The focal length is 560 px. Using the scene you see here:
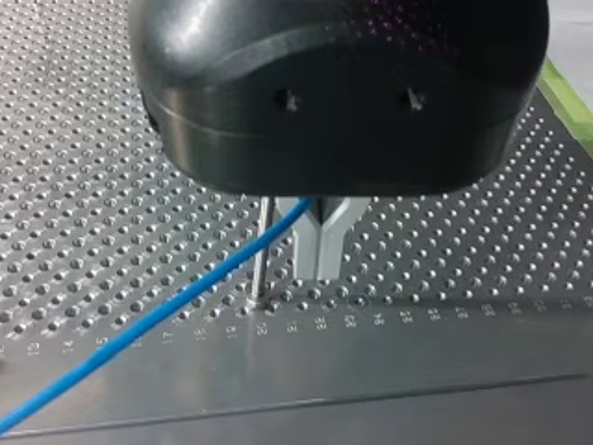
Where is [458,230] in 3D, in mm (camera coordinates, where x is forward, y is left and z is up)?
(451, -128, -7)

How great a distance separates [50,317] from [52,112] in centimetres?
22.3

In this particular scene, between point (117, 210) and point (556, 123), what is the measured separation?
429mm

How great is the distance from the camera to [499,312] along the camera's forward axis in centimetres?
39.6

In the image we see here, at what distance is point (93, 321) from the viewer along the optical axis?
35.2 cm

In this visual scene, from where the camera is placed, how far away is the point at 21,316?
0.35 metres

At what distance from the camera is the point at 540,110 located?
58.6 cm

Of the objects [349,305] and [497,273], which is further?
[497,273]

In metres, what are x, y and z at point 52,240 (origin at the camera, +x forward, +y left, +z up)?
(0.395, 0.173, -0.012)

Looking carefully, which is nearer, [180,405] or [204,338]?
[180,405]

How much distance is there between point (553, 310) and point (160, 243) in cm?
28.3

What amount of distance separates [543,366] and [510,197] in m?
0.16

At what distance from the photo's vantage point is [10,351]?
0.33 m

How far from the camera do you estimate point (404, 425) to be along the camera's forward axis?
0.33m

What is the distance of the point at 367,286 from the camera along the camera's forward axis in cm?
39.9

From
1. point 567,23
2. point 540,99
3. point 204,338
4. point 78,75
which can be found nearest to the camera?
point 204,338

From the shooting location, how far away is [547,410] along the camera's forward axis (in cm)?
34.7

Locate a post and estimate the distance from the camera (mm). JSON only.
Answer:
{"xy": [260, 279], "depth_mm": 361}
